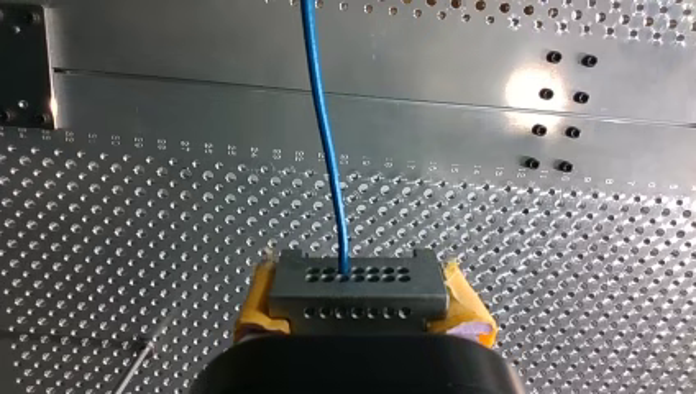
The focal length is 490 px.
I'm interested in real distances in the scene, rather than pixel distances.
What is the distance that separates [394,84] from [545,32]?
0.426 ft

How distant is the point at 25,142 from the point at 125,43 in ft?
0.417

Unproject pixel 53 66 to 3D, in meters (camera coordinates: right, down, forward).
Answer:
(-0.247, -0.120, 0.412)

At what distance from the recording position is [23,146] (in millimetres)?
432

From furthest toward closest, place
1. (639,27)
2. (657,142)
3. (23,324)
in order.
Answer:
(23,324) → (657,142) → (639,27)

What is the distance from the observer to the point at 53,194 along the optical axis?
446 mm

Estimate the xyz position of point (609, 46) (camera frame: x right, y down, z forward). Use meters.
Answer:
(0.216, -0.136, 0.412)

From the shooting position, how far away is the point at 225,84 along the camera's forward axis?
41.9 cm

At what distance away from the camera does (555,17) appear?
405 millimetres

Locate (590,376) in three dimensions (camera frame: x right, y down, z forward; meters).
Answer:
(0.247, 0.171, 0.512)

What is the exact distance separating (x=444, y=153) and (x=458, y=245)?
0.295 feet

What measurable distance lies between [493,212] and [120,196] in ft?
1.113

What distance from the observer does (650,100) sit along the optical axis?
16.79 inches

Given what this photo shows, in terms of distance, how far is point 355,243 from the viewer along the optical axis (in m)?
0.464

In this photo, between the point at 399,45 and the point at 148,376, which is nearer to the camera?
the point at 399,45

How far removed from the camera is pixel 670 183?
449mm

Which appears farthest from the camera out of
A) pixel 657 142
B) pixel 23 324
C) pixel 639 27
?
pixel 23 324

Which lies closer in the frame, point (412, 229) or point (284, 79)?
point (284, 79)

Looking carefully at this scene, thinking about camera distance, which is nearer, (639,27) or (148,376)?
(639,27)

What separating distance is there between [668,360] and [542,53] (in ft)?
1.124

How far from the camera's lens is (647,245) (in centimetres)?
46.8

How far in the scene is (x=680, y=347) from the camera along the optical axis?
19.79 inches

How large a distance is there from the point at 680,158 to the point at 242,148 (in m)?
0.390
